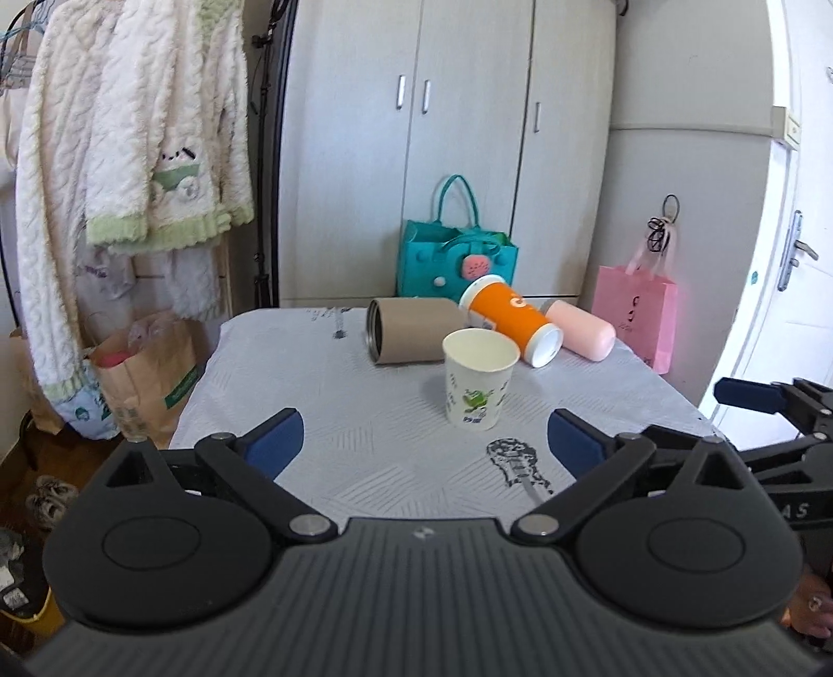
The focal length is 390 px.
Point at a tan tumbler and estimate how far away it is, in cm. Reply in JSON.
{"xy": [411, 330], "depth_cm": 42.5}
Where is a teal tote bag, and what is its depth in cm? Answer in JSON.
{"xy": [455, 260], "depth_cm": 93.8}
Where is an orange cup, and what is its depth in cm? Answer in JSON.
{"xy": [512, 321], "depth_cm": 49.2}
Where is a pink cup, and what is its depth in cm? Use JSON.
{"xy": [580, 330], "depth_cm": 51.6}
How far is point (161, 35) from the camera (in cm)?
40.3
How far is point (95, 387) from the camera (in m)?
0.792
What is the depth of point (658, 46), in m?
0.823
